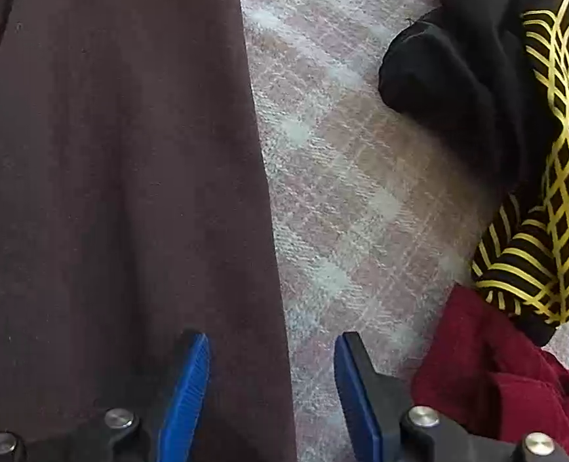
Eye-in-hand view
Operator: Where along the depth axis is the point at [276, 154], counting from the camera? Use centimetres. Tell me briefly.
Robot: Measured from the camera, the point at [276, 154] is 13 centimetres away.
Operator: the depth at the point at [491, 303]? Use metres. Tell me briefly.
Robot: The distance between the lens and the point at [491, 303] is 0.11 metres.
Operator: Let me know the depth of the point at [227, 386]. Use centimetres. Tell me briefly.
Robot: Looking through the camera, the point at [227, 386] is about 10 centimetres away.
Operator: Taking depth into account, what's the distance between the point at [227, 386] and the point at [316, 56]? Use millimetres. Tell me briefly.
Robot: The distance from the point at [227, 386] to the point at [316, 56] is 116 millimetres.
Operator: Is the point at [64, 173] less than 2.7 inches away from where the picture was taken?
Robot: no
